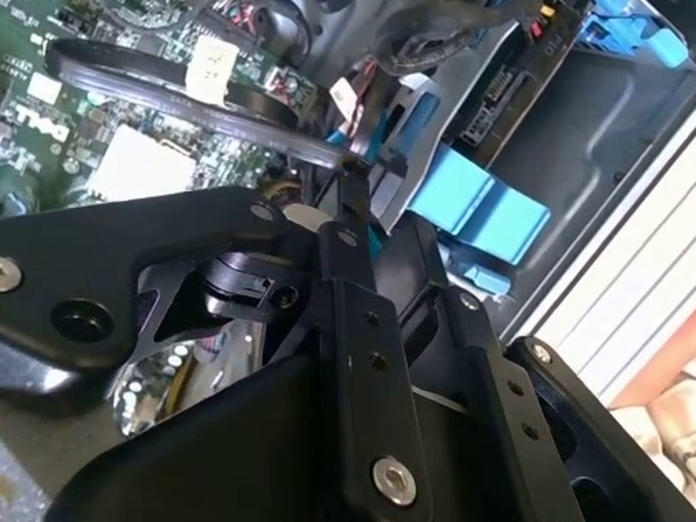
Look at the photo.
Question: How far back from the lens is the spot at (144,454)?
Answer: I'd estimate 6.1 centimetres.

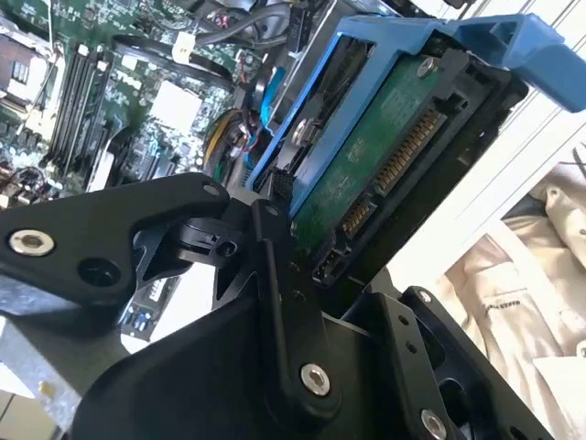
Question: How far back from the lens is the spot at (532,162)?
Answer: I'd estimate 46.3 centimetres.

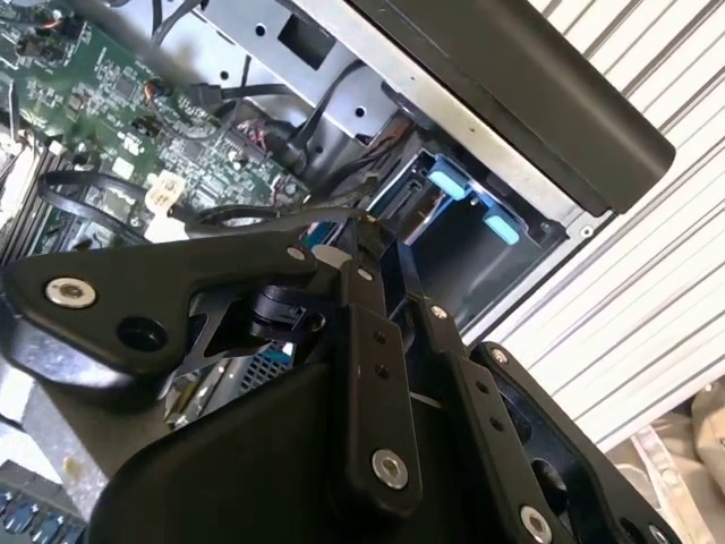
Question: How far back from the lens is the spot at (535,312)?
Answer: I'd estimate 38.2 centimetres.

